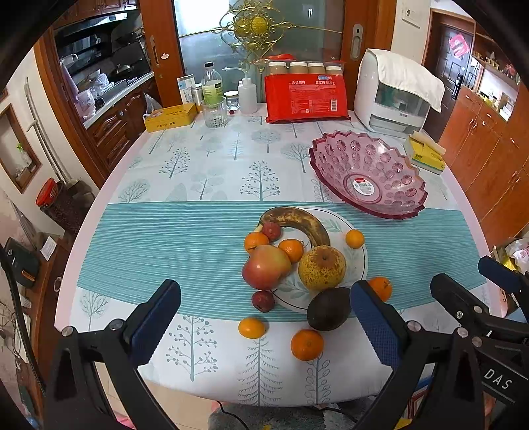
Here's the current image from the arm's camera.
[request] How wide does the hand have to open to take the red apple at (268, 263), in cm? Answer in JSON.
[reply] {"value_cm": 6.5}
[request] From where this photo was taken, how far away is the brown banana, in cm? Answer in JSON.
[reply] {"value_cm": 35.0}
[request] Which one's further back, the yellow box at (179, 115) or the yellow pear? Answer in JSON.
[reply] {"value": "yellow box"}
